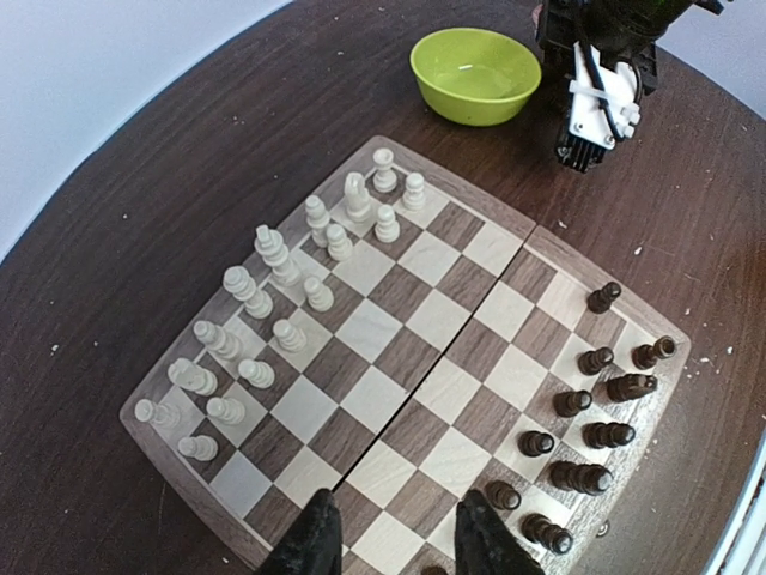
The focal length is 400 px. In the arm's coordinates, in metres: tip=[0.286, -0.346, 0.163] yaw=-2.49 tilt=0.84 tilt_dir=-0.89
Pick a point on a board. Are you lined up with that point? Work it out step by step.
Board: at (402, 349)
Spot straight below the gripper: (405, 486)
Offset right in the image ~ -0.002 m
Offset up in the image ~ 0.080 m
Image right, in the arm's axes = (cos(yaw), sin(yaw)) = (cos(-2.49), sin(-2.49)) = (-0.795, -0.606)
Image up, in the arm's axes = (-sin(yaw), cos(yaw)) = (0.606, -0.795)
Move = offset right * image right + offset up * image up = -0.002 * (-0.795, -0.606) + 0.080 * (0.606, -0.795) = (0.050, -0.062) m
New position = tip + move = (0.286, -0.346) + (0.050, -0.062) = (0.336, -0.408) m
Length of the move = sqrt(0.050**2 + (-0.062)**2) = 0.080 m
Lined up (within 0.02 m)? 0.080 >= 0.02, so no
